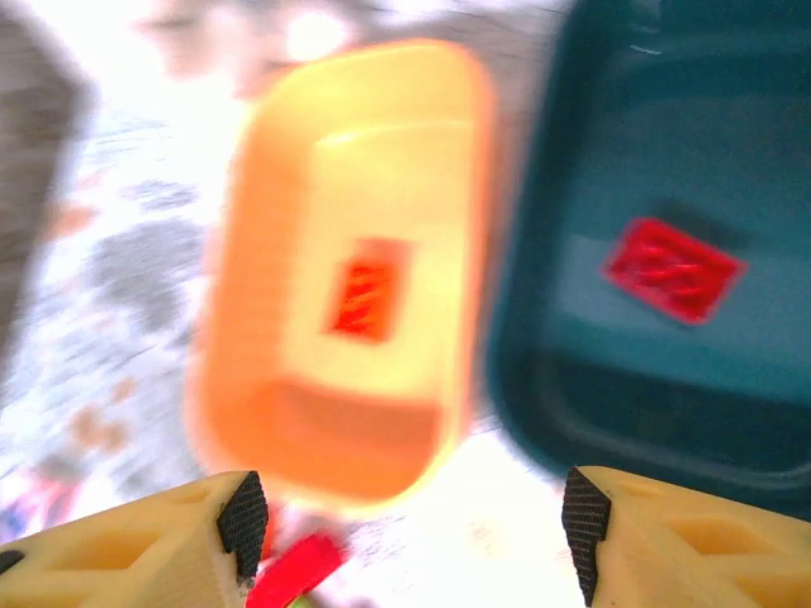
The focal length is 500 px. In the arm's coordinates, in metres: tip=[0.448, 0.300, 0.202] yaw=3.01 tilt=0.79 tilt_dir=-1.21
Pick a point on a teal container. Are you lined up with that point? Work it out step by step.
Teal container: pixel (674, 120)
Spot straight below the gripper: (545, 452)
Error right in the picture ≈ 0.072 m
Error up in the picture ≈ 0.165 m
Picture right, in the arm's axes = (cos(yaw), sin(yaw)) = (cos(3.01), sin(3.01)) = (-0.991, 0.131)
Picture up, in the arm's axes = (-sin(yaw), cos(yaw)) = (-0.131, -0.991)
Move = error right × picture right + error up × picture up = 0.072 × (-0.991, 0.131) + 0.165 × (-0.131, -0.991) = (-0.093, -0.154) m
New position = tip + move = (0.448, 0.300) + (-0.093, -0.154) = (0.355, 0.146) m
Distance to move = √((-0.093)² + (-0.154)²) = 0.180 m
Lined up (within 0.02 m)? 0.180 ≥ 0.02, so no
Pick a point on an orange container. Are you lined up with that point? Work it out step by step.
Orange container: pixel (331, 383)
Spot straight below the gripper: (545, 452)
Error right in the picture ≈ -0.143 m
Error up in the picture ≈ 0.040 m
Picture right, in the arm's axes = (cos(yaw), sin(yaw)) = (cos(3.01), sin(3.01)) = (-0.991, 0.131)
Picture up, in the arm's axes = (-sin(yaw), cos(yaw)) = (-0.131, -0.991)
Move = error right × picture right + error up × picture up = -0.143 × (-0.991, 0.131) + 0.040 × (-0.131, -0.991) = (0.136, -0.058) m
New position = tip + move = (0.448, 0.300) + (0.136, -0.058) = (0.584, 0.242) m
Distance to move = √(0.136² + (-0.058)²) = 0.148 m
Lined up (within 0.02 m)? 0.148 ≥ 0.02, so no
